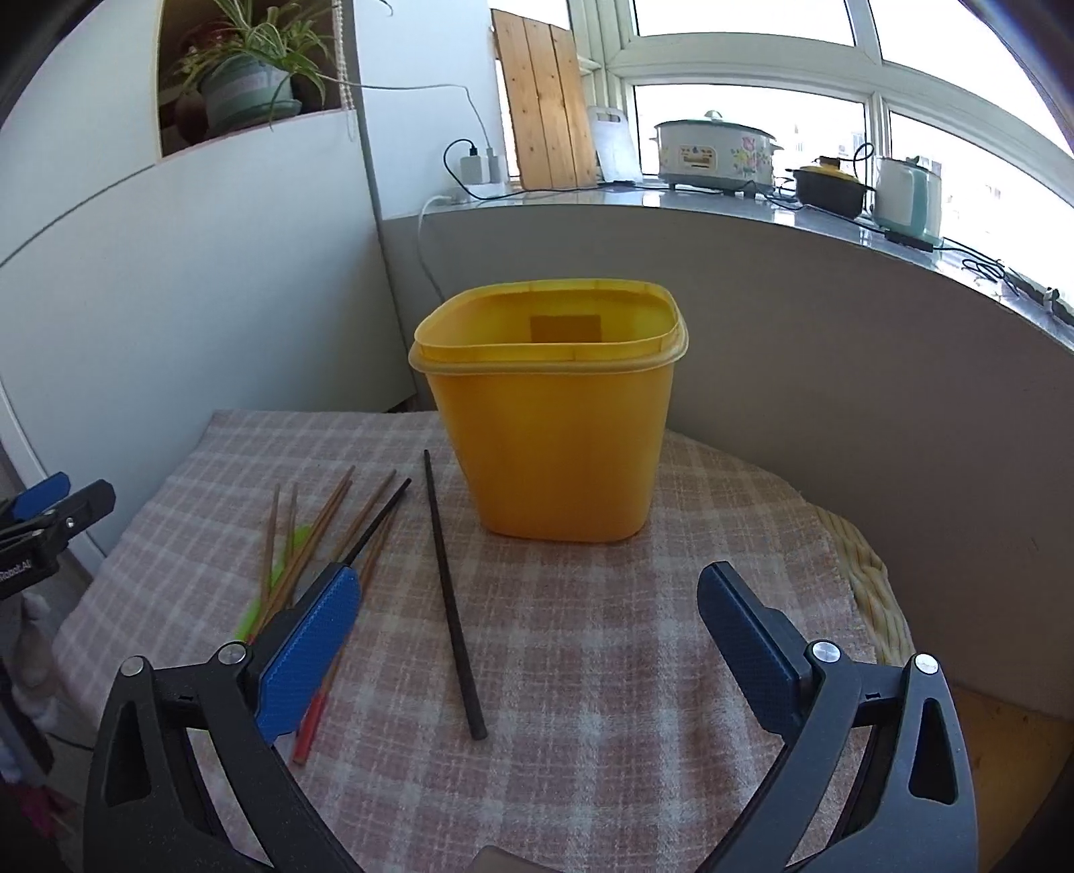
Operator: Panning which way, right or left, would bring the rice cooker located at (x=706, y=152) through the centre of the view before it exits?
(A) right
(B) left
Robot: A
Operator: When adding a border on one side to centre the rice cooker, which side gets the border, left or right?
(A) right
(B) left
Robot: A
